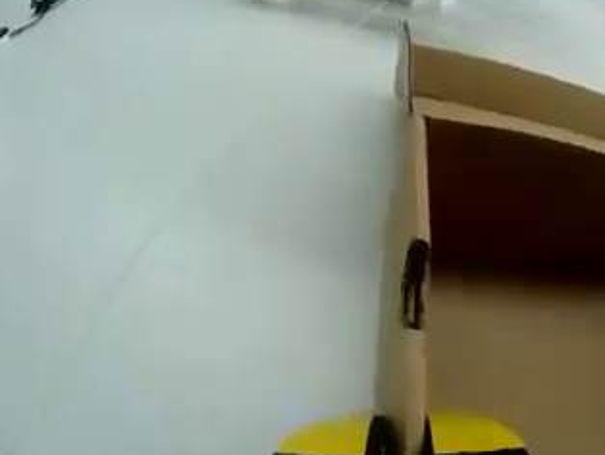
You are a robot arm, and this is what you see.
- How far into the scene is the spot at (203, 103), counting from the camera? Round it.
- 12 in
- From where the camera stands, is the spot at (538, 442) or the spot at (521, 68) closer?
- the spot at (538, 442)
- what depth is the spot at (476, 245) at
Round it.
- 8 in
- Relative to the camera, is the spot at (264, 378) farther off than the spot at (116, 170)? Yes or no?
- no
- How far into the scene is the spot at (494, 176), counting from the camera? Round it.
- 6 in
